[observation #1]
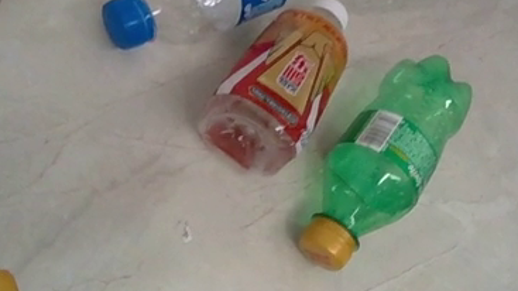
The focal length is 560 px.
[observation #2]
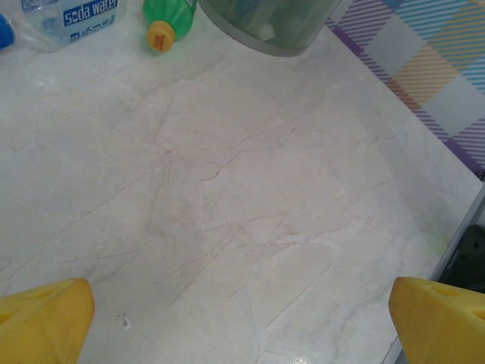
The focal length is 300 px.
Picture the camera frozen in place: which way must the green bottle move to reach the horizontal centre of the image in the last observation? right
